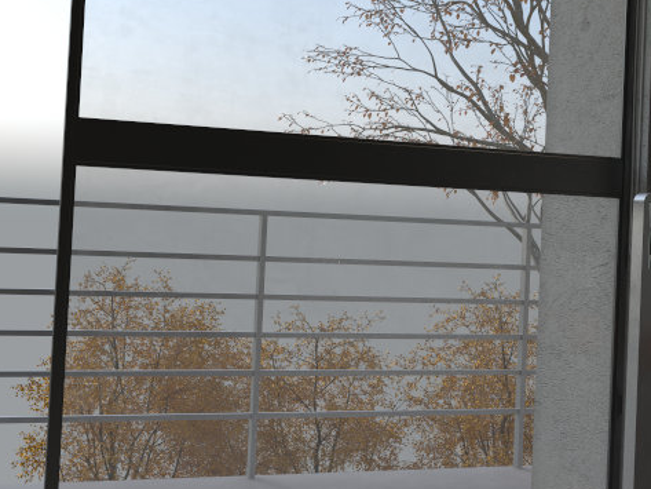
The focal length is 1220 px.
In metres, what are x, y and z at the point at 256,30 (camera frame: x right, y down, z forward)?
(-0.27, -0.86, 4.89)

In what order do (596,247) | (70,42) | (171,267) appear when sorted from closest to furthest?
(70,42) → (171,267) → (596,247)

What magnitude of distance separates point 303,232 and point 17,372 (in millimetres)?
1219

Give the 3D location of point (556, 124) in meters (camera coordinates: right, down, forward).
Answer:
(1.38, -0.72, 7.21)

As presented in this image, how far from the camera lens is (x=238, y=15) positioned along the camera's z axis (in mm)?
4911

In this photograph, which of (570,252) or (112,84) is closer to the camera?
(112,84)

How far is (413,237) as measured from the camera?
15.3 ft

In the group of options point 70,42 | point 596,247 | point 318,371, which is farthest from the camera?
point 318,371

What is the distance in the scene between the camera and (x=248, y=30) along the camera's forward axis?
4.87 meters

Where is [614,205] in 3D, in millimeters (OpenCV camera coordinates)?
(1579, -210, 6572)

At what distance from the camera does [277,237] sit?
15.8 ft

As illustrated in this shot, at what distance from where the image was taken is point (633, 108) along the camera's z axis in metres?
2.76

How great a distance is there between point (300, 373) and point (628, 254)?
18.1 feet

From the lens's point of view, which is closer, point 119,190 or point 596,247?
point 119,190

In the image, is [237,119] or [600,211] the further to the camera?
[600,211]

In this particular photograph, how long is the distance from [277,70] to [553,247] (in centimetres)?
272

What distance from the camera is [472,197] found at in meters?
4.76

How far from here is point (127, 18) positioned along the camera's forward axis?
4.87 meters

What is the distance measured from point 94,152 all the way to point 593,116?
197 inches

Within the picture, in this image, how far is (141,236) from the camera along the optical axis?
16.0 ft

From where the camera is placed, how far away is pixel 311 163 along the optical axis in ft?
8.31

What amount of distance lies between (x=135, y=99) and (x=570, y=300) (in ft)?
9.13

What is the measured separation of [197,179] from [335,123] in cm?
59
